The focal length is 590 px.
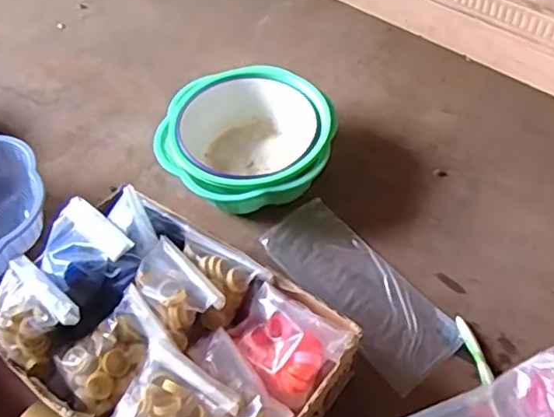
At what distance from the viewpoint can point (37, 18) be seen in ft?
3.86

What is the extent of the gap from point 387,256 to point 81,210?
0.41m

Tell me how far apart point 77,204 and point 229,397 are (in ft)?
0.98

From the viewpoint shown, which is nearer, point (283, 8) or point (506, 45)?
point (506, 45)

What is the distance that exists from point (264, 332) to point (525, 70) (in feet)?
1.21

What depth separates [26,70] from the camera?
1.10m

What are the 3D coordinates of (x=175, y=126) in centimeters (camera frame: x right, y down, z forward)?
(-15.1, -12.1, 88.2)

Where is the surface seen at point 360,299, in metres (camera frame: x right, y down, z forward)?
(0.113, 0.122, 0.796)

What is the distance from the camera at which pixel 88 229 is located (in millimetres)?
686

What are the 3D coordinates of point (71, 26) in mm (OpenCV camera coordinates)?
(-401, -354, 1169)

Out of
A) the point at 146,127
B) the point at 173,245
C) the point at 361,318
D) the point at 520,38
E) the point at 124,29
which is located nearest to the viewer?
the point at 520,38

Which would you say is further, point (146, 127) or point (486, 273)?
point (146, 127)

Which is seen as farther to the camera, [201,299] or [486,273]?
[486,273]

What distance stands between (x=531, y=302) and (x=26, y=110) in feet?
2.83

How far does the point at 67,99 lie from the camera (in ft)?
3.46

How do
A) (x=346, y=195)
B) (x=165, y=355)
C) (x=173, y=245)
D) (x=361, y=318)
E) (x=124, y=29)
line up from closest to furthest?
(x=165, y=355)
(x=173, y=245)
(x=361, y=318)
(x=346, y=195)
(x=124, y=29)

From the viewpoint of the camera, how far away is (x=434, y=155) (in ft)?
3.04

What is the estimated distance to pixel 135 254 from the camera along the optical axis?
68.9 cm

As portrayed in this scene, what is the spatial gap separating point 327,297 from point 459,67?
0.48 metres

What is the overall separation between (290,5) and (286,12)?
1.6cm

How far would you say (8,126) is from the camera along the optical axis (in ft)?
3.41

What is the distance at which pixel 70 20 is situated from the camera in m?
1.18

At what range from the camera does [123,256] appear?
2.235ft
